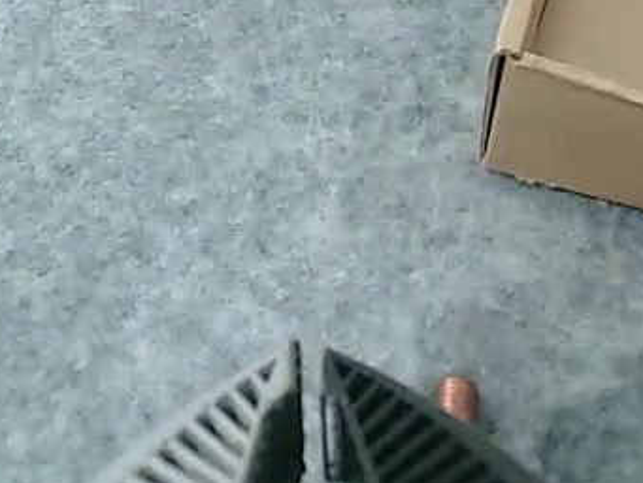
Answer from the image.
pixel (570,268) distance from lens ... 0.199 metres
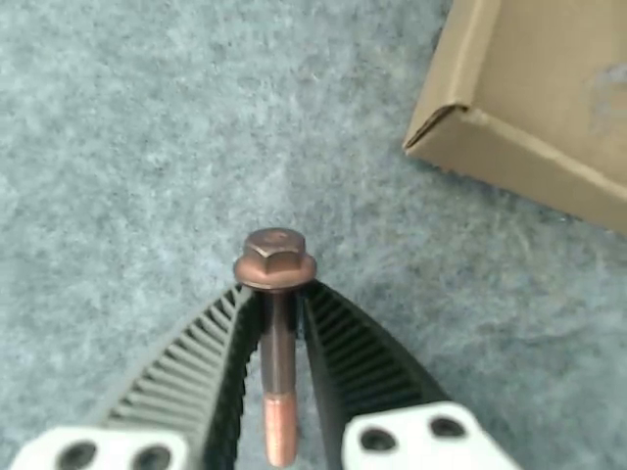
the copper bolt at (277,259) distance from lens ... 0.108 metres
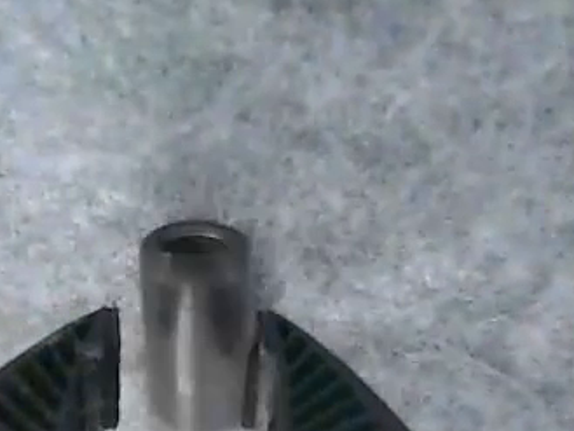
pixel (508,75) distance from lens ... 0.129 metres
